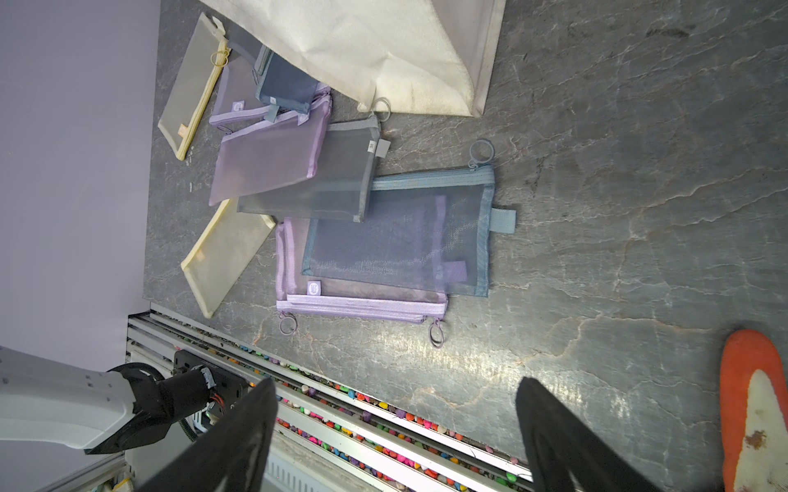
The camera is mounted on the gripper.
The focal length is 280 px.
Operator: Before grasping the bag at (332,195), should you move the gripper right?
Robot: no
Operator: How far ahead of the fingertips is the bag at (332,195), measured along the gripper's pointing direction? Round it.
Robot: approximately 25 centimetres
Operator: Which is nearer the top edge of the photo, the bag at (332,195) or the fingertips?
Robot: the bag at (332,195)
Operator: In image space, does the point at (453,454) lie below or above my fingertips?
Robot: below
